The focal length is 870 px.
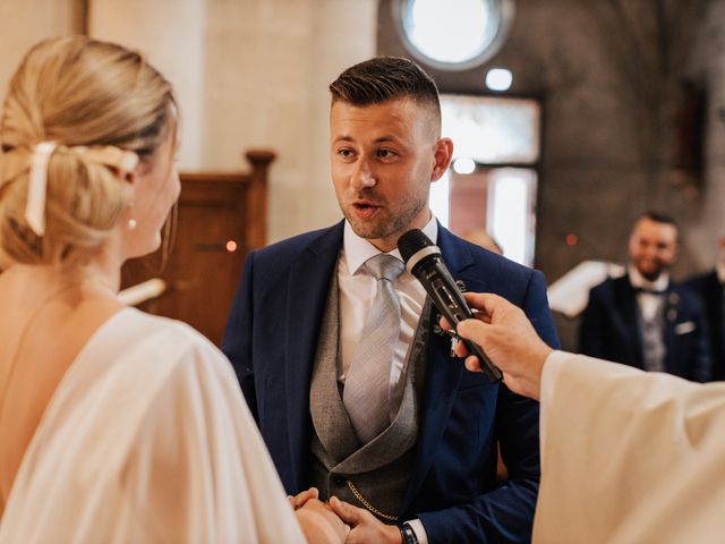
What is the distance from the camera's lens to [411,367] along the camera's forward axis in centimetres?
200

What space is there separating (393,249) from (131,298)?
3619 mm

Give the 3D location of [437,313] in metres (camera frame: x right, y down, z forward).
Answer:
(0.18, 0.10, 2.05)

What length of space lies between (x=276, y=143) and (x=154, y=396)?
5.80 meters

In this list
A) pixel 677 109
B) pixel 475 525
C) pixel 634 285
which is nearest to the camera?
pixel 475 525

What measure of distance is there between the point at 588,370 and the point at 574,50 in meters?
10.8

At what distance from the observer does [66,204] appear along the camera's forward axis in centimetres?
124

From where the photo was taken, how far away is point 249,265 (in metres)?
2.26

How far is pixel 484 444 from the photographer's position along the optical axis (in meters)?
2.05

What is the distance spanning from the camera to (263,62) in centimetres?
681

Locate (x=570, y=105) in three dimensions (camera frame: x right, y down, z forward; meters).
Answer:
(2.81, -2.24, 11.77)

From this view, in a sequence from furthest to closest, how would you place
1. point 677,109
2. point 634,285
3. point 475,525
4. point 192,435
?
point 677,109 > point 634,285 > point 475,525 > point 192,435

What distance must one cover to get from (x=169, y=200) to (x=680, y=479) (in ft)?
3.43

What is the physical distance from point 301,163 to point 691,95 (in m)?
6.67

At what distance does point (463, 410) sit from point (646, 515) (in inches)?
20.7

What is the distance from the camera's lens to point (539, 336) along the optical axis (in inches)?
82.9

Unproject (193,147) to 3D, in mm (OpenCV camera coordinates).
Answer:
(-1317, -965, 6773)

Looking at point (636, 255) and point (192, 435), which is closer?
point (192, 435)

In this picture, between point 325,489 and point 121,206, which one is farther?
point 325,489

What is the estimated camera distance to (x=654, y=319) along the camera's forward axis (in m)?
6.21

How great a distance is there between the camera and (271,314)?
7.16 feet

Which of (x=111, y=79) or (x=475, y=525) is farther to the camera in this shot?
(x=475, y=525)

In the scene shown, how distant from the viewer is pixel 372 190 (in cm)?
208
